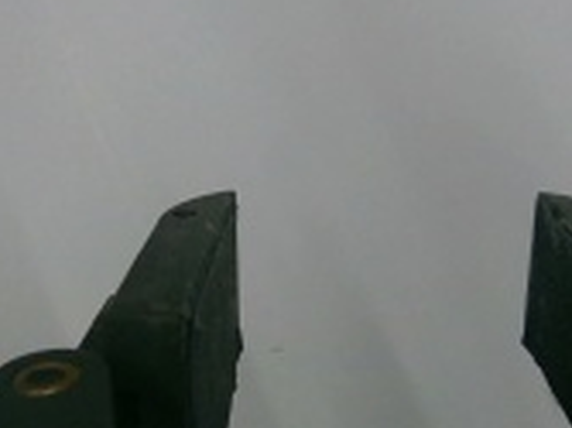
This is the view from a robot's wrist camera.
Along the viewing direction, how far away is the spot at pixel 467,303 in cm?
roughly 18.1 cm

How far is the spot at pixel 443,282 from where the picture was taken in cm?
roughly 18.2 cm

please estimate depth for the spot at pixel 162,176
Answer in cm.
roughly 18.3 cm

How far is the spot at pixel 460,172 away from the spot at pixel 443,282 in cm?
roughly 2.9 cm

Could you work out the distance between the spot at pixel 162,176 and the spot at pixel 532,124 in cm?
roughly 9.7 cm

